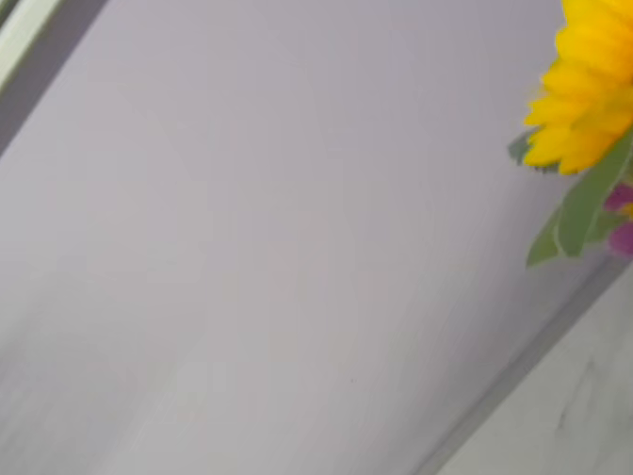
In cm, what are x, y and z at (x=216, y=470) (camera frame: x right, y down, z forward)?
(-7.5, 16.2, 45.3)

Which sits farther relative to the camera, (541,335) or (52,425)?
(541,335)

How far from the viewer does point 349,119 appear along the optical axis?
41.0 centimetres

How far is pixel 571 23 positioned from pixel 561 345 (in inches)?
12.74

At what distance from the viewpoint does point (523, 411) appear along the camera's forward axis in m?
0.446

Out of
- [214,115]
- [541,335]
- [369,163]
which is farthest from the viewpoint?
[541,335]

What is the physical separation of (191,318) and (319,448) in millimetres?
142

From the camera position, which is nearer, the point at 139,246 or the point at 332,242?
the point at 139,246

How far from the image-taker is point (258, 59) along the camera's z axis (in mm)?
386

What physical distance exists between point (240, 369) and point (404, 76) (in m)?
0.210

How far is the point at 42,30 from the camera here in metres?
0.327

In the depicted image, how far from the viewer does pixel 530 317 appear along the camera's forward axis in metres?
0.487

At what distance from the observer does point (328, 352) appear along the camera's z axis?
0.451 meters

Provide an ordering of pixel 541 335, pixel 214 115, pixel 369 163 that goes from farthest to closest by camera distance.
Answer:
pixel 541 335
pixel 369 163
pixel 214 115

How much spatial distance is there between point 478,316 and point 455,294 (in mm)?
27

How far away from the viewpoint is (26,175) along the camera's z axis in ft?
1.195

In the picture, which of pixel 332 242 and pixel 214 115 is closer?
pixel 214 115

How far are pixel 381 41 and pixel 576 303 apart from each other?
9.08 inches

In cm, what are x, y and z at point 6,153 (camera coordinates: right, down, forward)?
(-17.6, -4.3, 35.7)

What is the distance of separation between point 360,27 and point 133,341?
0.233 metres

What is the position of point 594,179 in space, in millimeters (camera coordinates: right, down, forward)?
(64, -12, 153)

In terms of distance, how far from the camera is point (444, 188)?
0.441m

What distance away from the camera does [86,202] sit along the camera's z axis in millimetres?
378
